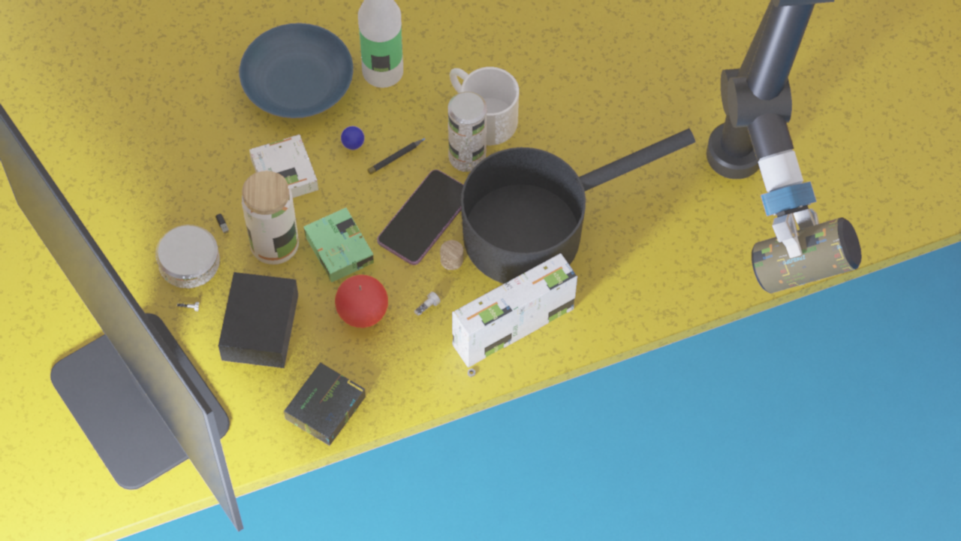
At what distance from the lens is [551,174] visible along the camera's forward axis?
9.161 ft

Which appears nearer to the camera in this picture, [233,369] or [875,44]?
[233,369]

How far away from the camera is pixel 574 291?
2697 mm

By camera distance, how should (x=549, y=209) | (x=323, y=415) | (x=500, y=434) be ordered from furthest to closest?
(x=500, y=434), (x=549, y=209), (x=323, y=415)

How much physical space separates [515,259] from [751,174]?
15.33 inches

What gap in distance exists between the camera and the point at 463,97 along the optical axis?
2.749 metres

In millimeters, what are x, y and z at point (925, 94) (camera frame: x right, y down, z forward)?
(649, -257, 2918)

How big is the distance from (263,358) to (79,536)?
0.334 metres

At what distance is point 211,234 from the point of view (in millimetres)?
2798

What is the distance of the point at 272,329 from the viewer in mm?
2674

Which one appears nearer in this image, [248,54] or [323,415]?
[323,415]

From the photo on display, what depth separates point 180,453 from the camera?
262.9 centimetres

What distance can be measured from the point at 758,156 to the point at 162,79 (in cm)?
93.7

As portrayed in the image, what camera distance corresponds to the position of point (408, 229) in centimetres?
279.4

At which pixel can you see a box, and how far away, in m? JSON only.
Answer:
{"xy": [324, 403], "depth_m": 2.645}

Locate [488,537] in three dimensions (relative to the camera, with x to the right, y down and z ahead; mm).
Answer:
(13, 435, 3257)

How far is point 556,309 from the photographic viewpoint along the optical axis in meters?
2.712

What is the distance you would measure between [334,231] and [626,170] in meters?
0.412
